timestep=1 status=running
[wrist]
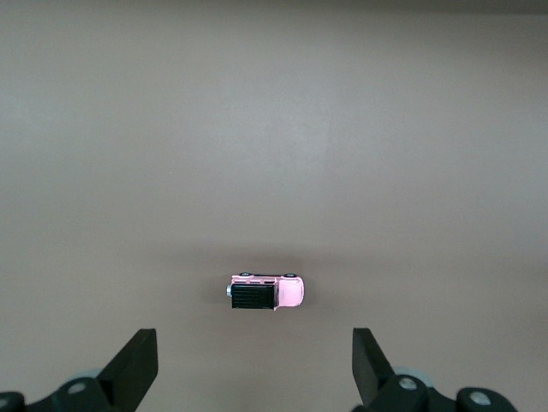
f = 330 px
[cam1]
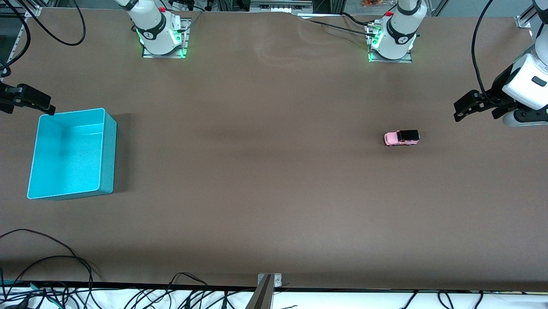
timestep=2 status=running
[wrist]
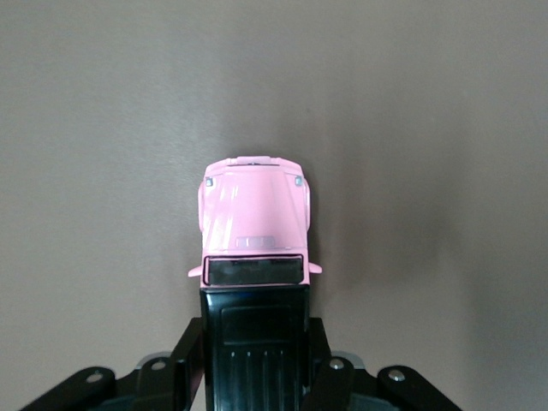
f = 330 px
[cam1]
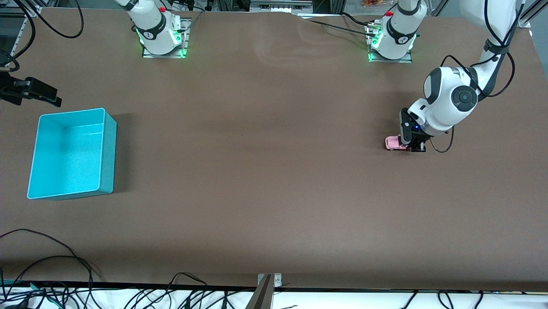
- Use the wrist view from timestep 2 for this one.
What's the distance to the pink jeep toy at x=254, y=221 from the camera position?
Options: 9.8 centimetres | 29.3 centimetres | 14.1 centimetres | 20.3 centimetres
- 14.1 centimetres
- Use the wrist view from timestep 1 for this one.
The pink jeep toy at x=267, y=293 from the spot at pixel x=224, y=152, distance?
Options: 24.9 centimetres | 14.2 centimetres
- 24.9 centimetres
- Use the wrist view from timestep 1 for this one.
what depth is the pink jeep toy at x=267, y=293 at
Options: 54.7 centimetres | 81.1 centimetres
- 54.7 centimetres
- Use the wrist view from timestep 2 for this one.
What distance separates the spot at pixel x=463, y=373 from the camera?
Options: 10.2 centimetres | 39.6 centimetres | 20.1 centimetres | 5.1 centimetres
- 20.1 centimetres
